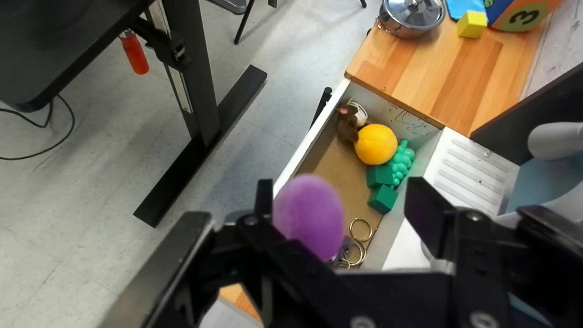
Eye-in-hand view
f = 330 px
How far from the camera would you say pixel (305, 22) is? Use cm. The depth is 123.2 cm.
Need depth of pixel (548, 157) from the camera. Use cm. Estimated at 32.0 cm.
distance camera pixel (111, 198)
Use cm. I'd estimate 93.7 cm.
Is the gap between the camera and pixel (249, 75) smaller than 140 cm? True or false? true
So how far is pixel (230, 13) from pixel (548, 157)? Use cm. That's roughly 114.5 cm.
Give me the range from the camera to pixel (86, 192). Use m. Maybe 0.935 m.
